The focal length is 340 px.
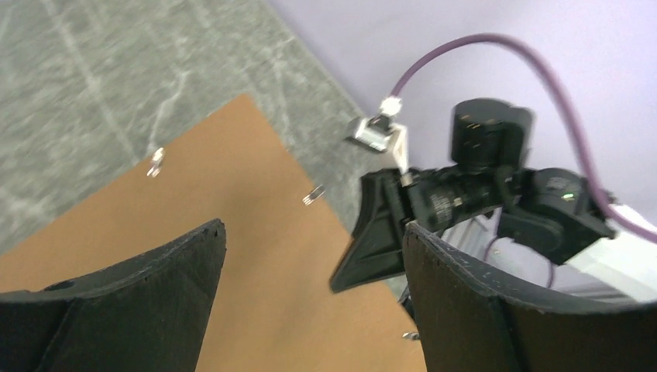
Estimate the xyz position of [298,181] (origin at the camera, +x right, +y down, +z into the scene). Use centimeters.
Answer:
(-2.8, -0.6, 32.3)

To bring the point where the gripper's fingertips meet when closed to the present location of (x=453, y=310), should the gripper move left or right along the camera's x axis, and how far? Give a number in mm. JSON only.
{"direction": "right", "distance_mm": 40}

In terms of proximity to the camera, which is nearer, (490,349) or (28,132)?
(490,349)

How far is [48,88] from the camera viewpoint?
41.8 centimetres

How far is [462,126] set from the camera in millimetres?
306

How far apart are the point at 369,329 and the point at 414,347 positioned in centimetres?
5.7

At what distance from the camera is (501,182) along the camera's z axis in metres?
0.316

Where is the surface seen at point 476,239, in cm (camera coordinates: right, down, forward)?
(32.1, 11.2, 72.1)

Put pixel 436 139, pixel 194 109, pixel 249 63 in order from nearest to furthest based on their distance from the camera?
pixel 194 109 < pixel 249 63 < pixel 436 139

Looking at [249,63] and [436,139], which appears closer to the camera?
[249,63]

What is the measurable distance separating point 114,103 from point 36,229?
18.6 cm

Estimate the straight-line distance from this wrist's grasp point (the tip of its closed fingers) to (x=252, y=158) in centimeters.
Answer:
18.2

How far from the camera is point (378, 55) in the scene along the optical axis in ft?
2.075

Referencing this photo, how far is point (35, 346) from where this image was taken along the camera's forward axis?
2.16 inches

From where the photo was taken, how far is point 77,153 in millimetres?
409

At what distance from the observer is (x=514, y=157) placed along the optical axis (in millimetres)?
303

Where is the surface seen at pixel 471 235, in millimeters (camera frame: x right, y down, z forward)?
(310, 103, 717)

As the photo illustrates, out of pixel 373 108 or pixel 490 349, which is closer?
pixel 490 349

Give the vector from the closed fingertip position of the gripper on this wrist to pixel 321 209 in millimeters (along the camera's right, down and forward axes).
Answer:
(1, 4, 179)

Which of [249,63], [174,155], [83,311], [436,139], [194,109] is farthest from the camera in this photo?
[436,139]

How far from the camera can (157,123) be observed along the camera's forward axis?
1.549ft

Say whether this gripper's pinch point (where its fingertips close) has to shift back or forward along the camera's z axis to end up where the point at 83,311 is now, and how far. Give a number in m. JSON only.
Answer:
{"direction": "back", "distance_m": 0.087}

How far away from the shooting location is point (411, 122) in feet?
2.224

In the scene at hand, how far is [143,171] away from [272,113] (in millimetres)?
310

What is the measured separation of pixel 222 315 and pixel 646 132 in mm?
594

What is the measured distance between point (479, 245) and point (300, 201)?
543mm

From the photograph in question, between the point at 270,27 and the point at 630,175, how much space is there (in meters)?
0.659
